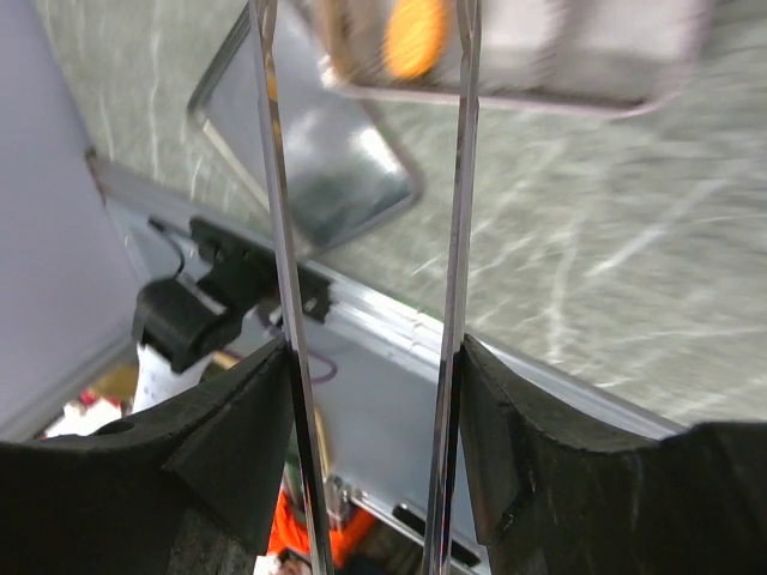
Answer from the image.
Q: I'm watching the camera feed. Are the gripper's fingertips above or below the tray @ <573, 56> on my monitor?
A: below
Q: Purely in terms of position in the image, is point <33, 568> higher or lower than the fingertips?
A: lower
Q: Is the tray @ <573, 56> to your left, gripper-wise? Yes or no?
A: no
